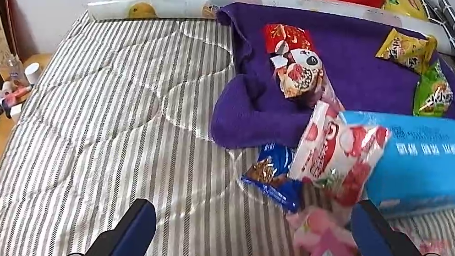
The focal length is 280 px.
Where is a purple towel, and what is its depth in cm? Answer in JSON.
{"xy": [252, 113], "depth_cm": 23.4}
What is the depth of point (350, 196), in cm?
18.3
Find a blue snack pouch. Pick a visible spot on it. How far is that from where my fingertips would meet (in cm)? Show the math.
Where the fingertips would meet: pixel (253, 200), depth ≈ 13.1 cm
Blue snack pouch: pixel (270, 171), depth ≈ 23.3 cm
Forward = object depth - fingertip depth = 23.3 - 13.1 = 10.2 cm
Right of the fingertips ≈ 1.4 cm
Down from the fingertips ≈ 0.3 cm
Total distance = √(forward² + right² + down²) = √(10.2² + 1.4² + 0.3²) = 10.3 cm
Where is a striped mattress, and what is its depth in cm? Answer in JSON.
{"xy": [112, 128], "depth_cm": 25.0}
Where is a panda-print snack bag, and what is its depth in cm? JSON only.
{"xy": [300, 74], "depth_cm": 24.9}
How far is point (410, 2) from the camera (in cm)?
48.3
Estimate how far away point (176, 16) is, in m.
0.372
